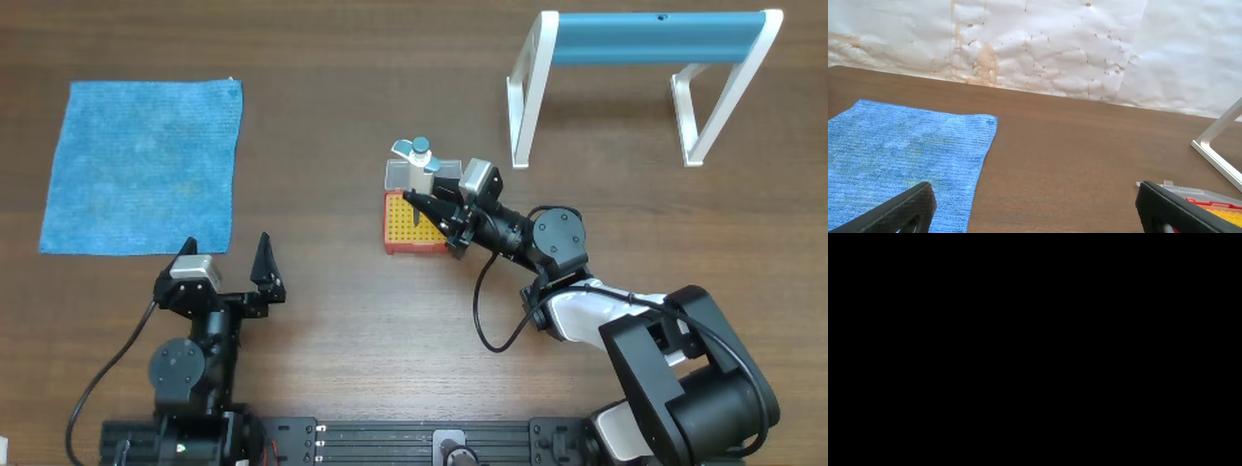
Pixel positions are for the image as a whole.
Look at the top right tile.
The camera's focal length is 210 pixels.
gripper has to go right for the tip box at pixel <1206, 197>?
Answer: yep
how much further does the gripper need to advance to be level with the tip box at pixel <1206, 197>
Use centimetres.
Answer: 19.7 centimetres
